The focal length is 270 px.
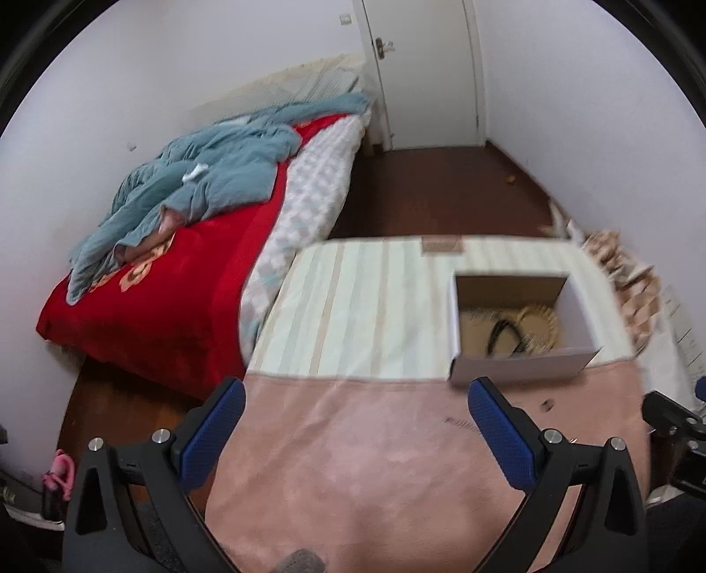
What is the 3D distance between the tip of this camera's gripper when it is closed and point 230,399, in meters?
0.062

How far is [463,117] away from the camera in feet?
5.867

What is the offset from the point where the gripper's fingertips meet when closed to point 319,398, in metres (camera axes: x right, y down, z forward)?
(-0.043, 0.087, 0.187)

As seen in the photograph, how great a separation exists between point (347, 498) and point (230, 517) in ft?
0.494

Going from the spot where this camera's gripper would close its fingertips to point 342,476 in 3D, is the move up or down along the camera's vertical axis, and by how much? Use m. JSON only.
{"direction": "down", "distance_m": 0.157}

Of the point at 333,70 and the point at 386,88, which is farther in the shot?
the point at 386,88

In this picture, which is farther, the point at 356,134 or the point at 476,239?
the point at 356,134

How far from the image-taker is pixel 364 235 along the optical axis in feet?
4.266

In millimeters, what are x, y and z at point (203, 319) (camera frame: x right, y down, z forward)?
(-257, 34, 406)

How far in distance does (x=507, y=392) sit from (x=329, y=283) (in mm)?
317

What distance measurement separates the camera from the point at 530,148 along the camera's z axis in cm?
124.2

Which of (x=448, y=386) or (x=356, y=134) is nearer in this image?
(x=448, y=386)

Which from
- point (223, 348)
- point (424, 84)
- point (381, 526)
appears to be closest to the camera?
point (381, 526)

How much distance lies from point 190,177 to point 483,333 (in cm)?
87.4

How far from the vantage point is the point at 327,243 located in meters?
0.519

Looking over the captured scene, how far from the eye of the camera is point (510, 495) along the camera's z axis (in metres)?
0.193

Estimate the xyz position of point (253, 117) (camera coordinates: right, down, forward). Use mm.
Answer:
(-822, -1477, 1719)

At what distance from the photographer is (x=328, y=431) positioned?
288 mm

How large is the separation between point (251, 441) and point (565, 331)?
440mm

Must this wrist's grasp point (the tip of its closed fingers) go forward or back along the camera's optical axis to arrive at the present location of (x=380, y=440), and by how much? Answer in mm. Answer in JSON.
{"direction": "forward", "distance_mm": 140}

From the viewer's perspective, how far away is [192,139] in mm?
838

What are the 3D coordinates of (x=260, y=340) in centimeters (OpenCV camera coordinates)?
(-14.5, 6.2, 39.7)

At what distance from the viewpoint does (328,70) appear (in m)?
1.507

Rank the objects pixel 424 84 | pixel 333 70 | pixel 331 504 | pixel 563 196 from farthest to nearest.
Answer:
pixel 424 84, pixel 333 70, pixel 563 196, pixel 331 504

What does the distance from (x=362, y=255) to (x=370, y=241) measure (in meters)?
0.041

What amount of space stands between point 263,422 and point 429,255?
0.368 metres

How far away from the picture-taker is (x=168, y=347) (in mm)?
467
